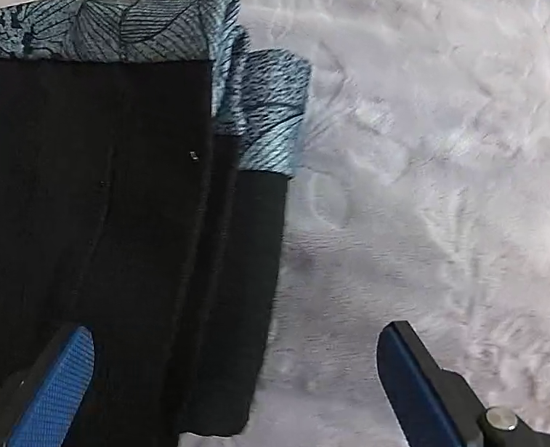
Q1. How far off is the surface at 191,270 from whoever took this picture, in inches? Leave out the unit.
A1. 6.2

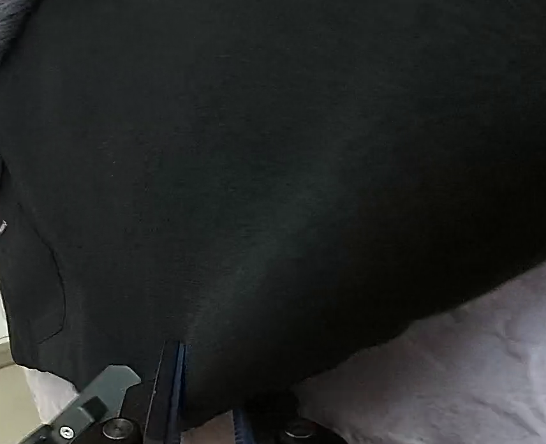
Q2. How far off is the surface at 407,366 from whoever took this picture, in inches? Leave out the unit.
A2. 2.9

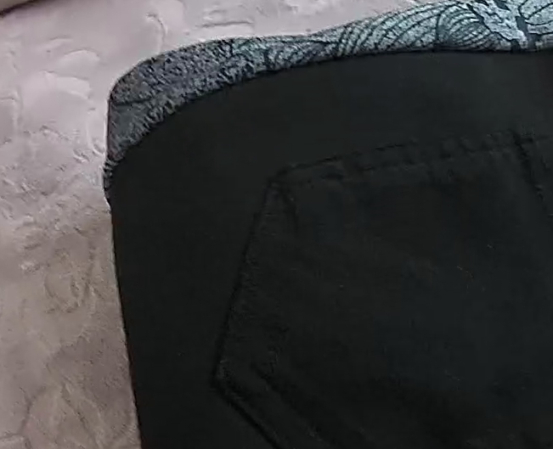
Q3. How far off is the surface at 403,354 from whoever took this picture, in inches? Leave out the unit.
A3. 4.7

